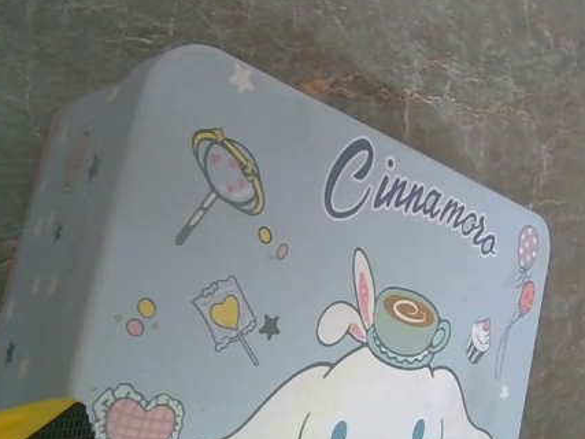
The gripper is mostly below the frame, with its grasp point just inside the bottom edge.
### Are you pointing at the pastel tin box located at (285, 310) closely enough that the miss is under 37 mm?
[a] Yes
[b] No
a

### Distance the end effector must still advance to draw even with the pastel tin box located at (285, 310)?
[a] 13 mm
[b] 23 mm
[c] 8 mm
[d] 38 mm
d

